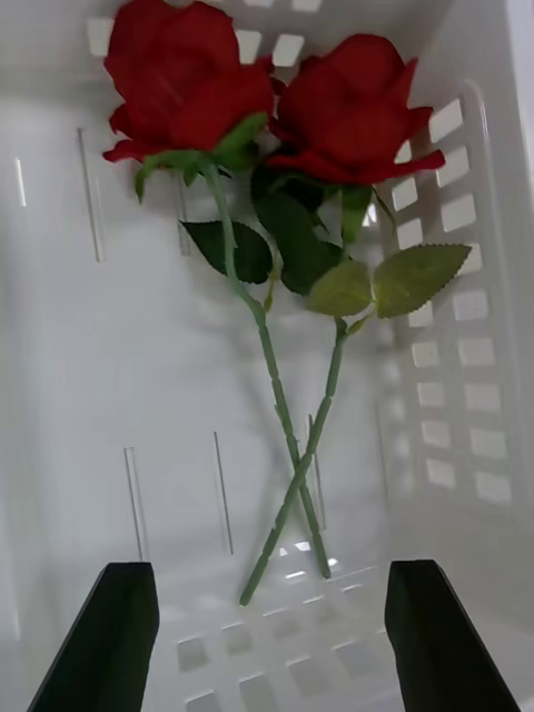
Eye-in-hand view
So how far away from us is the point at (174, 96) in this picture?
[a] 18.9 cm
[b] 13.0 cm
a
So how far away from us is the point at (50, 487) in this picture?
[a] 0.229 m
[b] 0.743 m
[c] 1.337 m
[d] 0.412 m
a
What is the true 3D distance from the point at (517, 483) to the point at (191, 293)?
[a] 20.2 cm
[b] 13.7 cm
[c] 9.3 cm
a
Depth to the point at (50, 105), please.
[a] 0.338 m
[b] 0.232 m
b
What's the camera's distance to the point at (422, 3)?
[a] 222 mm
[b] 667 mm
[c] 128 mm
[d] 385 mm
a
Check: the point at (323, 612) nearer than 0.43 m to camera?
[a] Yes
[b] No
a
